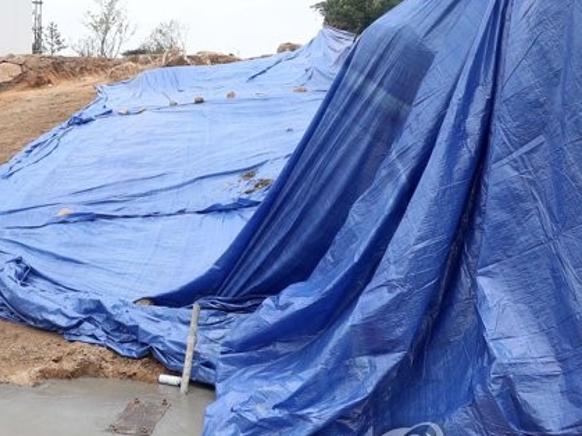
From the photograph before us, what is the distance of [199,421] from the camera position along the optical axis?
353 cm

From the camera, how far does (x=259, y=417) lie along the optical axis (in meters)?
3.11

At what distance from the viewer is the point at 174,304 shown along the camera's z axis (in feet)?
15.7

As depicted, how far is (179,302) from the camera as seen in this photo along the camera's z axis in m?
4.76

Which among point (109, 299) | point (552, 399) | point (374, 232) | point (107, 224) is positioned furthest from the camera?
point (107, 224)

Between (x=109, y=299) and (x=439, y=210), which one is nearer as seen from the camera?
(x=439, y=210)

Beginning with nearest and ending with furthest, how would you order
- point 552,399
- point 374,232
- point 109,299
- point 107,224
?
point 552,399 → point 374,232 → point 109,299 → point 107,224

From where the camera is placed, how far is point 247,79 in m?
11.6

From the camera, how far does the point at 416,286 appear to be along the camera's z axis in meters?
3.16

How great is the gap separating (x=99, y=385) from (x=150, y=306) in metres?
0.86

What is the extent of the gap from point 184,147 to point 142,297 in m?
3.11

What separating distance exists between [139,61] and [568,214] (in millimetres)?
17153

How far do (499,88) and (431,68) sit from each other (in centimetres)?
55

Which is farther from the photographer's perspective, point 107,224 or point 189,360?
point 107,224

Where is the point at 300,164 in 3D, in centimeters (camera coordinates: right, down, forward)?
(4, -33, 437)

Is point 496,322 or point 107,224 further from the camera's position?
point 107,224

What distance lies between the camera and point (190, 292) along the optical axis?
187 inches

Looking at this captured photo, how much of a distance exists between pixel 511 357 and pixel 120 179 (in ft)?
16.4

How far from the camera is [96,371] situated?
13.6ft

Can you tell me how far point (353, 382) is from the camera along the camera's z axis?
316 centimetres

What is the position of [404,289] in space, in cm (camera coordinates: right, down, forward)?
(46, 29, 316)

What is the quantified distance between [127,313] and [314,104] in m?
4.82

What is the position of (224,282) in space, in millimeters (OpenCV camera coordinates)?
(-450, 415, 4689)
